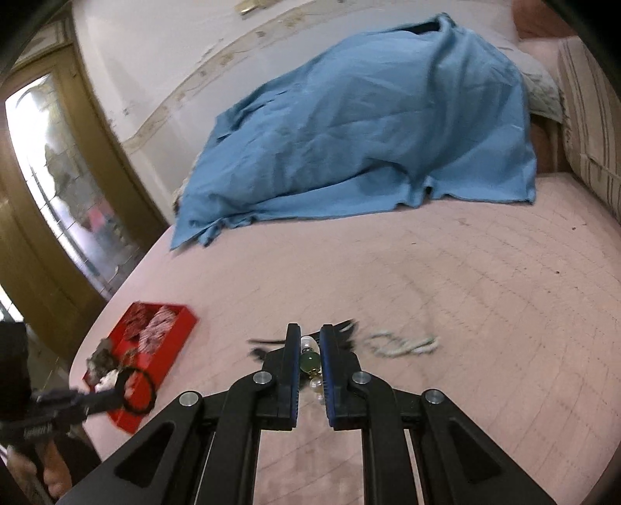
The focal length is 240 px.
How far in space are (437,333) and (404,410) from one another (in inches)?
6.93

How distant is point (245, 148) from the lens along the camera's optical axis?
0.566 metres

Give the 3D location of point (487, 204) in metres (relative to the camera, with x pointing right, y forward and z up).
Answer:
(0.298, 0.300, 0.104)

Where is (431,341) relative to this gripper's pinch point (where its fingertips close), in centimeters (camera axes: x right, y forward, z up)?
(12.0, 7.1, -3.4)

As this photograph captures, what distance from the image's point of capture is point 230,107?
0.742 meters

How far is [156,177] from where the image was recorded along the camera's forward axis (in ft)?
3.705

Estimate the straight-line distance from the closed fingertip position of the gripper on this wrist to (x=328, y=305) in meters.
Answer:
0.166

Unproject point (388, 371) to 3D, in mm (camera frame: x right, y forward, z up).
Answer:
(76, 199, -96)

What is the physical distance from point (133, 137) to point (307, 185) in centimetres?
122.6

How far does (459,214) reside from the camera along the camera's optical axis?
314 mm

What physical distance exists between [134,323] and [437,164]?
67.5 centimetres

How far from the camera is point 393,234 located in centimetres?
34.2

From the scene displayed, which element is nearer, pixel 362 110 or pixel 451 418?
pixel 451 418

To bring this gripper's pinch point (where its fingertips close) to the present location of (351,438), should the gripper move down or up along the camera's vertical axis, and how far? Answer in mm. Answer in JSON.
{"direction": "down", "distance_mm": 108}

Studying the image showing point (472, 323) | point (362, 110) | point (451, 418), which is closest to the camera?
point (451, 418)

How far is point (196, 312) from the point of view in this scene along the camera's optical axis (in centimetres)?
38.7

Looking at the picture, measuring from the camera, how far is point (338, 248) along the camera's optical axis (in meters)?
0.370

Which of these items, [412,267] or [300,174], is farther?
[300,174]

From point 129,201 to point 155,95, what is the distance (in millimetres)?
590

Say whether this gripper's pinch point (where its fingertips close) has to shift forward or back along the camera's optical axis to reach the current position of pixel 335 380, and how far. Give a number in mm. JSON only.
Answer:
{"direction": "back", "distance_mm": 56}

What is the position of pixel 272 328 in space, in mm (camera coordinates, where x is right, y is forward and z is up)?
(-44, 298, -77)

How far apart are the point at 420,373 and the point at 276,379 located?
16.6 centimetres

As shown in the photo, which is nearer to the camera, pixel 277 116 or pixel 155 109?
pixel 277 116

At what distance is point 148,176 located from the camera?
107.9cm

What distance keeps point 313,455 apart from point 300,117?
0.538 metres

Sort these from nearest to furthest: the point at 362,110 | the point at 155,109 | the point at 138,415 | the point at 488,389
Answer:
the point at 488,389
the point at 138,415
the point at 362,110
the point at 155,109

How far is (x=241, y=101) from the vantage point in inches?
26.91
